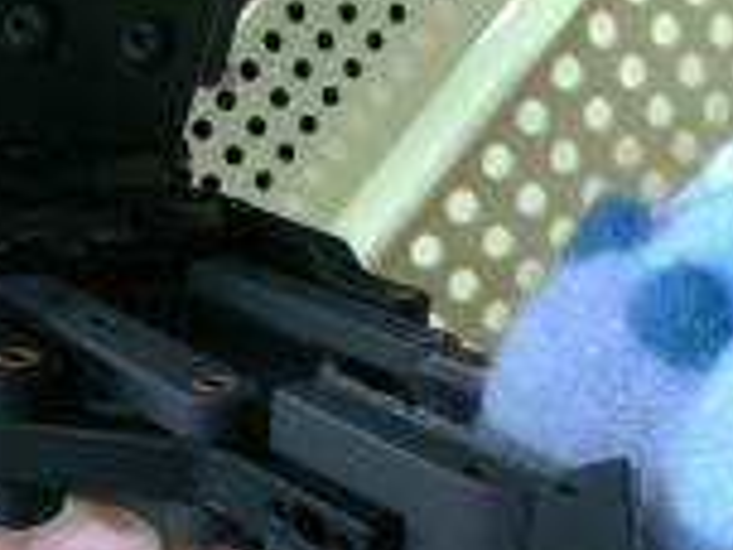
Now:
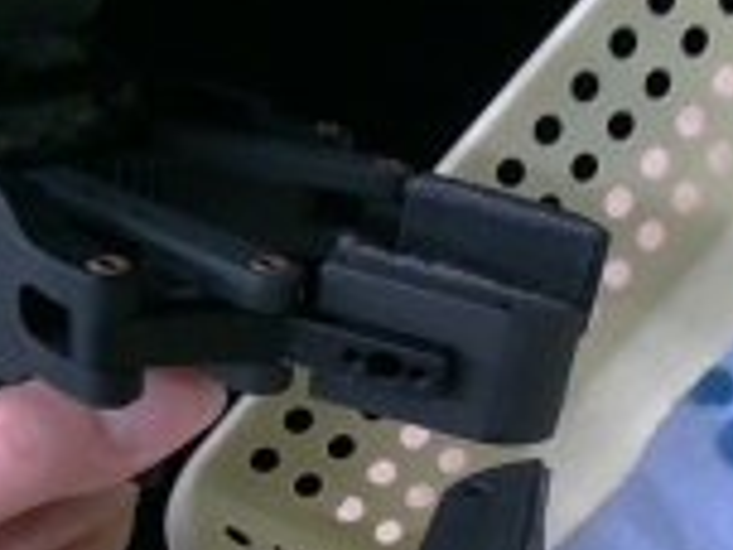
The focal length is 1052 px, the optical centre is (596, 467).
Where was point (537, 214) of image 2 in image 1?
moved
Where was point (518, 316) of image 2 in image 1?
moved
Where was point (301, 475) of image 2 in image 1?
hidden
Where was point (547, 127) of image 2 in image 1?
[273, 42]
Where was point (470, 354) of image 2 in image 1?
moved
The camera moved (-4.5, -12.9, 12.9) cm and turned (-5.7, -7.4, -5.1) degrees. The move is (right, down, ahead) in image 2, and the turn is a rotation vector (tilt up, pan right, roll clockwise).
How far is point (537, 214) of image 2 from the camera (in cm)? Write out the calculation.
Match in image 1: it moved, so can't triangulate
Depth by eye ≈ 20.6 cm
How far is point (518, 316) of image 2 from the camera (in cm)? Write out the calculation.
Match in image 1: it moved, so can't triangulate
Depth by eye ≈ 15.8 cm
